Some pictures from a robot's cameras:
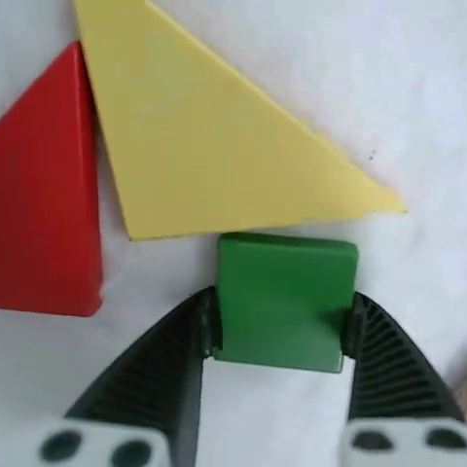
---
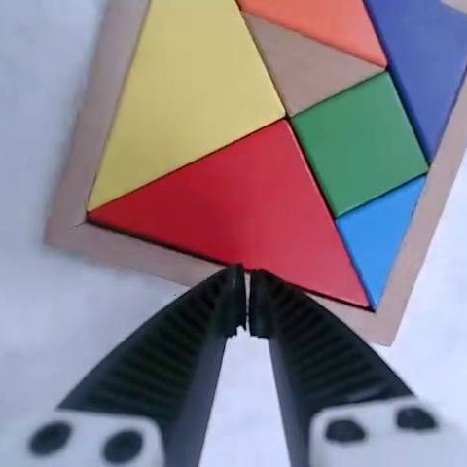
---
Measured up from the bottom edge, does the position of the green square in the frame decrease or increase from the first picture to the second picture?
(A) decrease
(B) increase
B
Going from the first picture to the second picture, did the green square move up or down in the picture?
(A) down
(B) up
B
